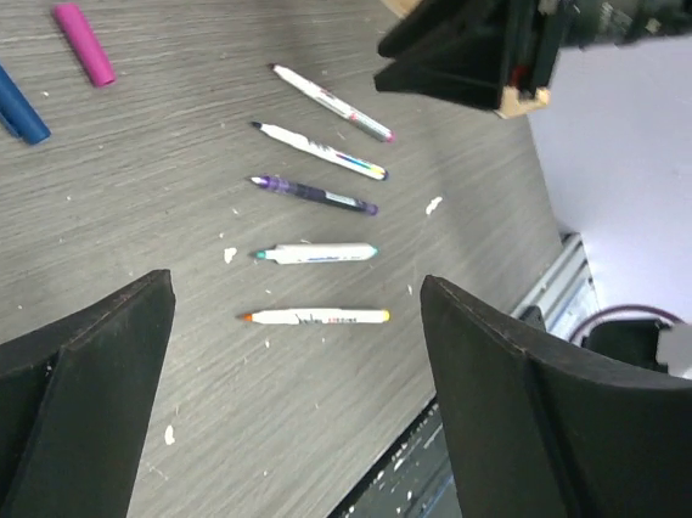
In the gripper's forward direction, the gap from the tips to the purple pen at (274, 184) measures 6 inches.
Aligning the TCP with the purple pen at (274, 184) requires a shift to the left.
